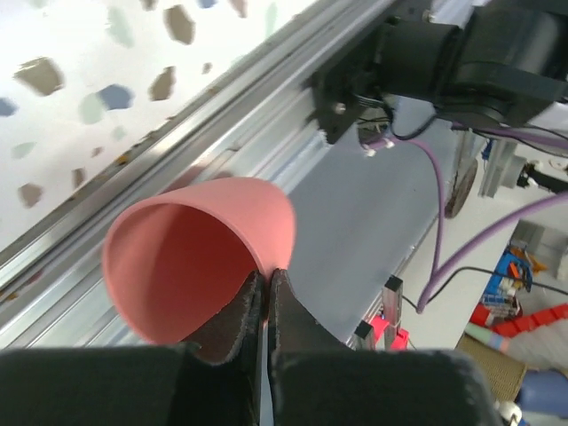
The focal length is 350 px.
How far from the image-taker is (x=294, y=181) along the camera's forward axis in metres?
0.303

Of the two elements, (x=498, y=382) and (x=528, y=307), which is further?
(x=528, y=307)

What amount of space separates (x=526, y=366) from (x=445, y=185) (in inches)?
65.05

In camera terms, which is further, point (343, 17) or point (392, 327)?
point (392, 327)

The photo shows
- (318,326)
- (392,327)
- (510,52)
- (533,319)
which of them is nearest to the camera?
(318,326)

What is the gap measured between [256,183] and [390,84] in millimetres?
189

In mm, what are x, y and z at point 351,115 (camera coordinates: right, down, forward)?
(58, -93, 321)

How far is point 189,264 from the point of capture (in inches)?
7.61

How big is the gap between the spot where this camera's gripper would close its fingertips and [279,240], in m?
0.017

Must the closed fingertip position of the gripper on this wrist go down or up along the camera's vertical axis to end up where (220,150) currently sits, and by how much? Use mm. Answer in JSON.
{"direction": "up", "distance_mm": 67}

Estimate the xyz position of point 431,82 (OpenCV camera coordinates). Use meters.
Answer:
(0.117, -0.110, 0.284)

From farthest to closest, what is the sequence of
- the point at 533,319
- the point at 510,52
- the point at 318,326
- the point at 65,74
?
the point at 533,319
the point at 510,52
the point at 65,74
the point at 318,326

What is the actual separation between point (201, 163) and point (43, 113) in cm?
8.8

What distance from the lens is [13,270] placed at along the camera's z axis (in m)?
0.158

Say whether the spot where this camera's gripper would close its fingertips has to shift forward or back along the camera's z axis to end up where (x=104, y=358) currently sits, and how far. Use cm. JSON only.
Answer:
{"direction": "back", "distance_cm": 11.5}

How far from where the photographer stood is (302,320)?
0.292 feet

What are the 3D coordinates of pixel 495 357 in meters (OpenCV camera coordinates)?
(1.145, 0.786, 1.901)

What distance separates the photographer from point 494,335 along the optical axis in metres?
2.024

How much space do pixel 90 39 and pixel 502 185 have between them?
1.326 m

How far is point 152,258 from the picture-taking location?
17.3cm

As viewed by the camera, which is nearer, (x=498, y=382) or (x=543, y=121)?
(x=543, y=121)

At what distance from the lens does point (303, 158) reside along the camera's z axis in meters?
0.301

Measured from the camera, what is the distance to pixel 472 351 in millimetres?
1959

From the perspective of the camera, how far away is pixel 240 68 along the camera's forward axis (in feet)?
0.706

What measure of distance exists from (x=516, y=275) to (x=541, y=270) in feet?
0.666

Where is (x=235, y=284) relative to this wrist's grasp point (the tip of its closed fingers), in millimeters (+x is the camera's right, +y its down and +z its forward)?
(-22, 14, 48)

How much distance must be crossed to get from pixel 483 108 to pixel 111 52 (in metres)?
0.241
